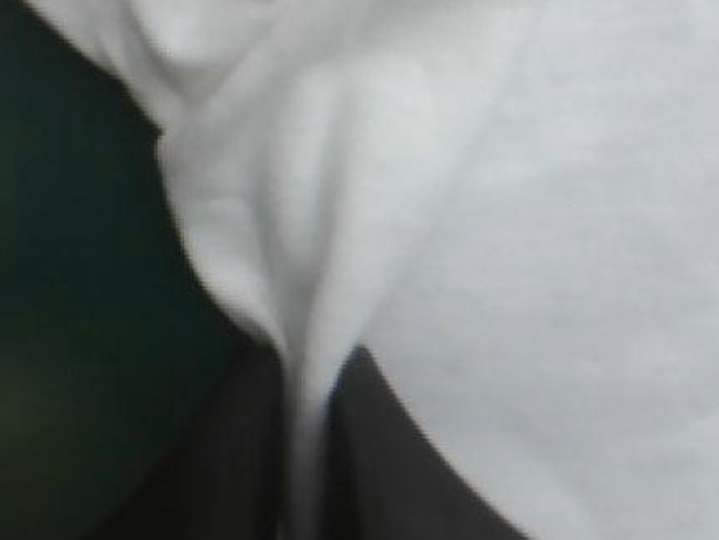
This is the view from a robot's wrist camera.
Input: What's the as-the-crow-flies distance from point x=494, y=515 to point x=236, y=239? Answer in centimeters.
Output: Straight line: 5.6 centimeters.
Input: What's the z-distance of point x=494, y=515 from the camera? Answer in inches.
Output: 3.1 inches or so.
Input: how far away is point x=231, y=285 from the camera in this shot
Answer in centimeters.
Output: Its depth is about 11.9 centimeters.
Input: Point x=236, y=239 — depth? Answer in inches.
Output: Approximately 4.6 inches.
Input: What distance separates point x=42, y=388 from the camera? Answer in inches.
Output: The depth is 4.8 inches.
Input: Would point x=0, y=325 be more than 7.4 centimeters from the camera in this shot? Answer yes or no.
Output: yes
